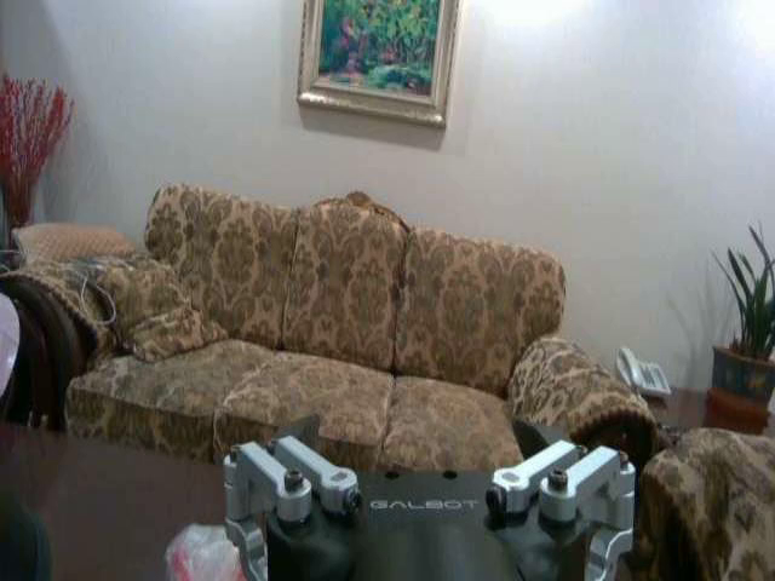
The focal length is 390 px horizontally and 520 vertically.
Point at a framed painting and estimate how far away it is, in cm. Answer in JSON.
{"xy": [375, 55], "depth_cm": 206.7}
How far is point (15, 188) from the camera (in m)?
2.095
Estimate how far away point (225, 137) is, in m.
2.183
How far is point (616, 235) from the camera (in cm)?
208.3
